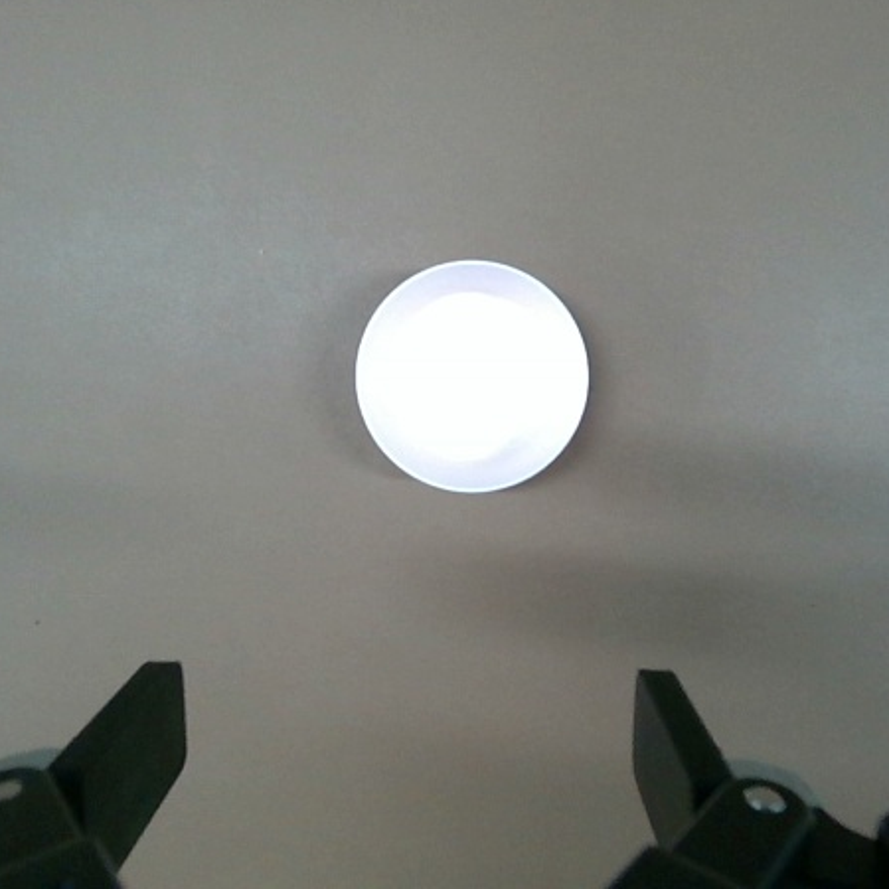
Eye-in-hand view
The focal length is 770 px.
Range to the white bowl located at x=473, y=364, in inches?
17.1 in.
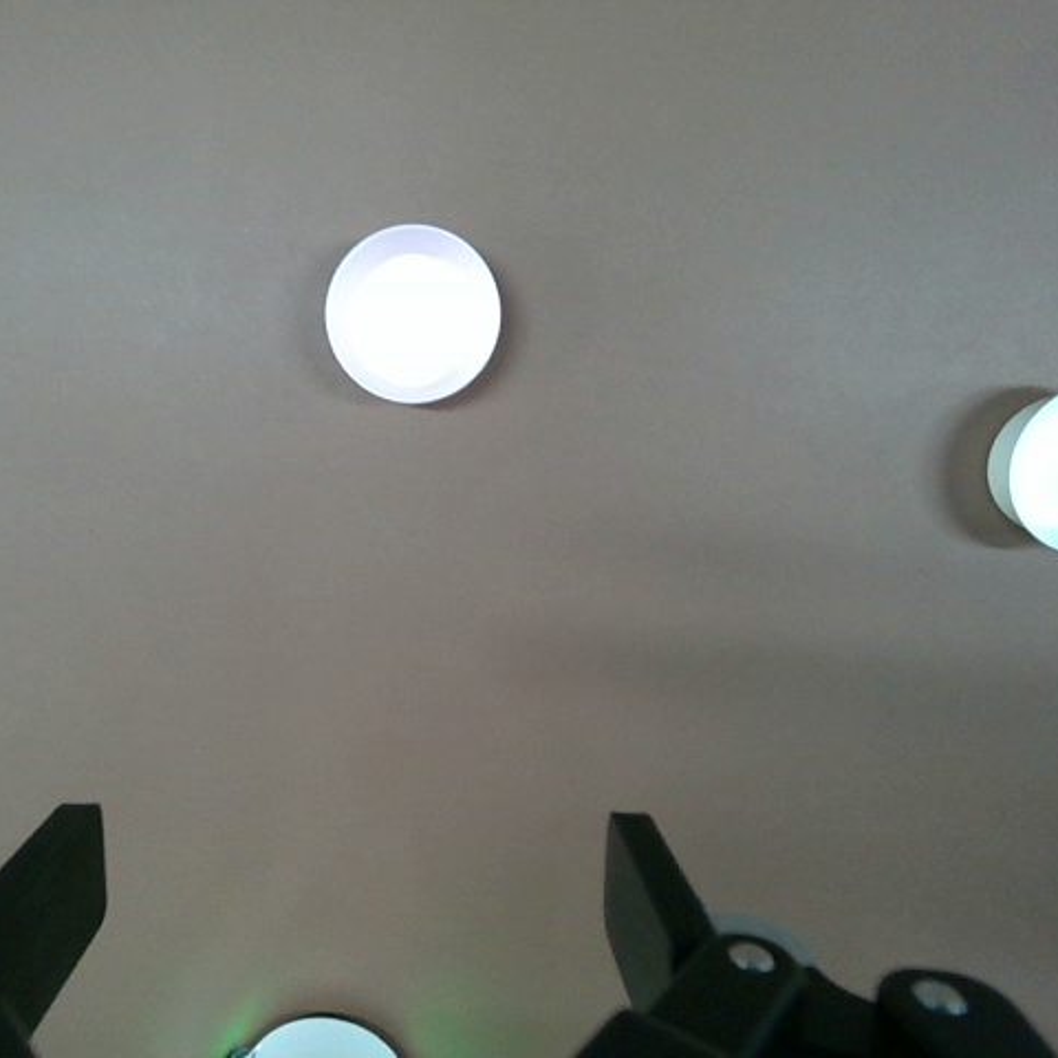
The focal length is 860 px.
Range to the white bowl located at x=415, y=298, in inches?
24.5 in.
